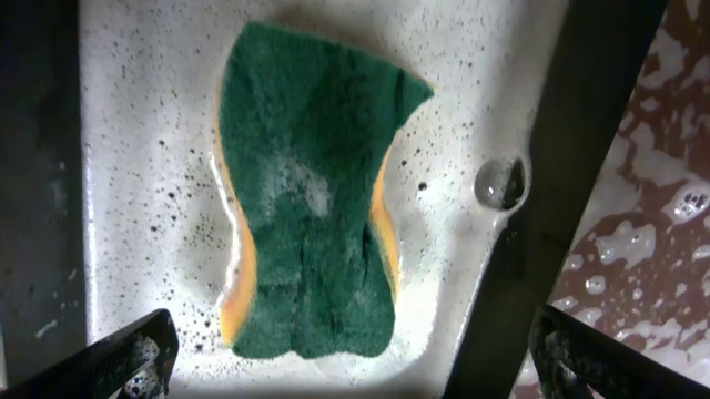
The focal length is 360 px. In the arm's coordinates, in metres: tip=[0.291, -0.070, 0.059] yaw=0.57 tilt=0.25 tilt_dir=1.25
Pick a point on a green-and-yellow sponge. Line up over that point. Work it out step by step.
Green-and-yellow sponge: at (311, 200)
Where the gripper would land: (334, 264)
Error right in the picture: about -0.007 m
Error up in the picture: about 0.025 m
Picture right, in the arm's axes = (cos(yaw), sin(yaw)) = (cos(0.57), sin(0.57)) = (0.842, 0.540)
Picture up, in the arm's axes = (-sin(yaw), cos(yaw)) = (-0.540, 0.842)
Move = error right * picture right + error up * picture up = -0.007 * (0.842, 0.540) + 0.025 * (-0.540, 0.842) = (-0.019, 0.017) m
Target = tip + move = (0.291, -0.070) + (-0.019, 0.017) = (0.272, -0.053) m
Length of the move = sqrt((-0.019)^2 + 0.017^2) = 0.025 m
Lined up to begin with (within 0.02 m)? 0.025 >= 0.02, so no
